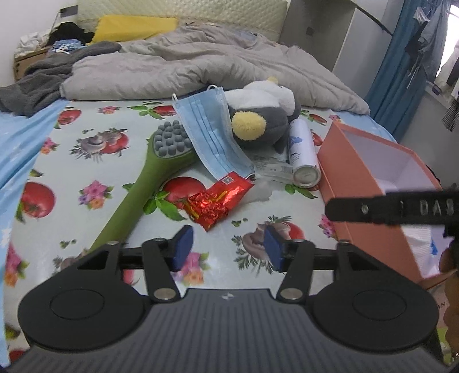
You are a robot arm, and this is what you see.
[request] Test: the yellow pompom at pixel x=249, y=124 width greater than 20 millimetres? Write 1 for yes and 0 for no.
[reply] 1
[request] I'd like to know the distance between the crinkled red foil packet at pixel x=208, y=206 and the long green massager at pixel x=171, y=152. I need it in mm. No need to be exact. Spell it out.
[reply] one hundred eight millimetres
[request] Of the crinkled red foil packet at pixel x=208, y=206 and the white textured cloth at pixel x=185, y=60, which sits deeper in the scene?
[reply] the white textured cloth
